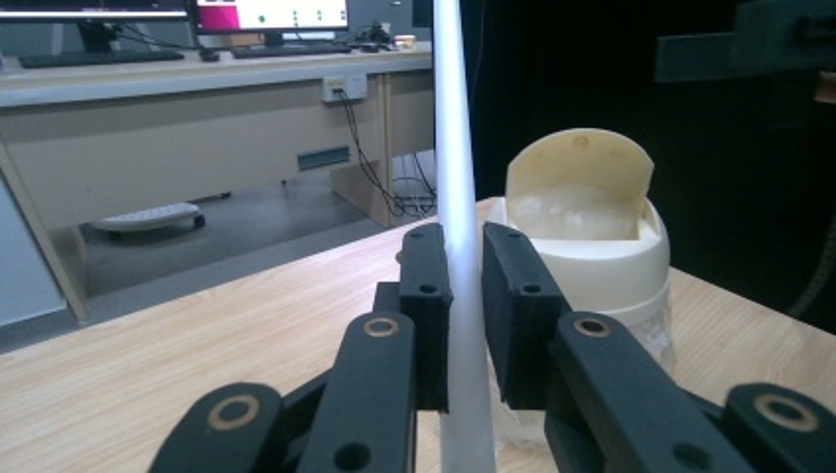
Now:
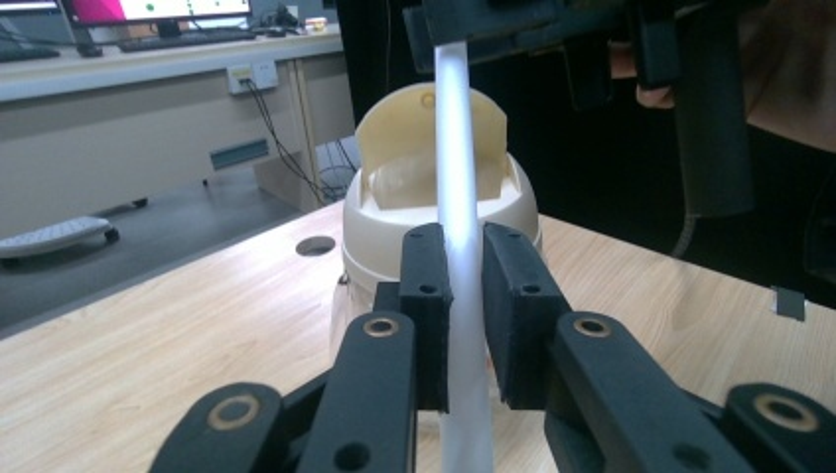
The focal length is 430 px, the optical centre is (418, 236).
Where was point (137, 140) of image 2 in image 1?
[236, 138]
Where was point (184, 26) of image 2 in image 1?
[287, 37]
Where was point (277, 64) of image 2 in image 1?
[368, 77]
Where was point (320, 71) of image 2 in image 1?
[406, 87]
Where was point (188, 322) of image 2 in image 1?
[301, 314]
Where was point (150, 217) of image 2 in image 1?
[232, 208]
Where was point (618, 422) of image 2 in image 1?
on the gripper
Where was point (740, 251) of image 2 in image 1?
out of view
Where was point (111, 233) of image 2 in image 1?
[199, 219]
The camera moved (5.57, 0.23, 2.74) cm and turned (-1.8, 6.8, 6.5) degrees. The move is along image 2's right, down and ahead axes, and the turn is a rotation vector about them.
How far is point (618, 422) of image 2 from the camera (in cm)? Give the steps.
In image 1: it moves with the camera, so can't triangulate
Estimated depth ≈ 5.1 cm
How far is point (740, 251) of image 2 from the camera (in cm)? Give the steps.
In image 1: out of view, so can't triangulate
Estimated depth ≈ 78.6 cm
